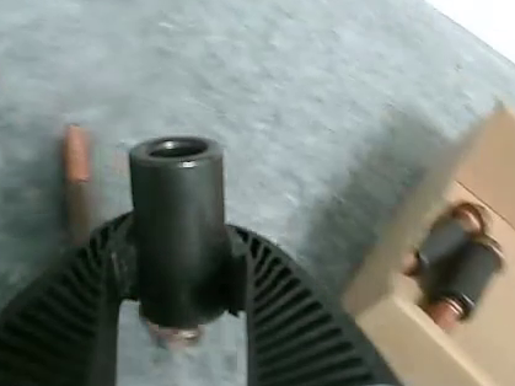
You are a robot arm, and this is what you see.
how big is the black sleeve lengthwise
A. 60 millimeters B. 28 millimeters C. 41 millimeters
C
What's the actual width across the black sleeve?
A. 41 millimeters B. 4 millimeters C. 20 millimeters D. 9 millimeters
C
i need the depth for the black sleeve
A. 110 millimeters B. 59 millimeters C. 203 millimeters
A
